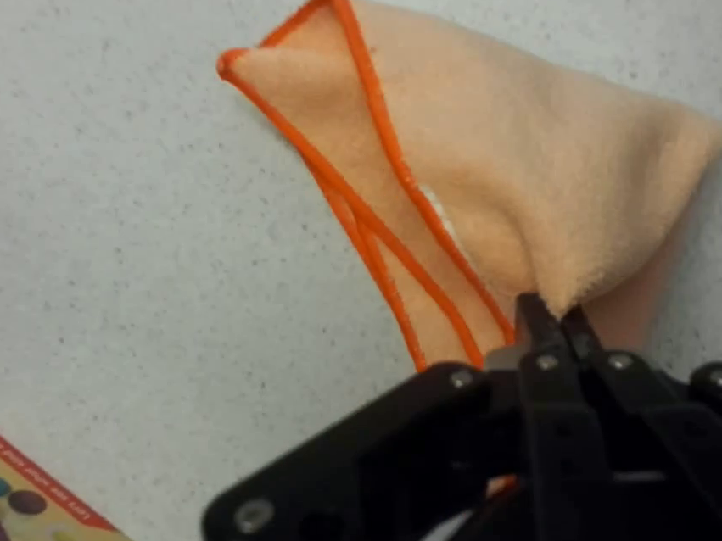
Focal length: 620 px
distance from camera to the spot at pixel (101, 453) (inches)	12.5
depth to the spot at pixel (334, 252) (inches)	10.8
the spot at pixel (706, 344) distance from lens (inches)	9.0
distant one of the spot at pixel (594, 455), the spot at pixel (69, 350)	spot at pixel (69, 350)
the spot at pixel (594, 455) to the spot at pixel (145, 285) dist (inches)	10.0
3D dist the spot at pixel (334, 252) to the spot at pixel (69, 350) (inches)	5.7
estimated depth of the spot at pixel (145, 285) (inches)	12.0
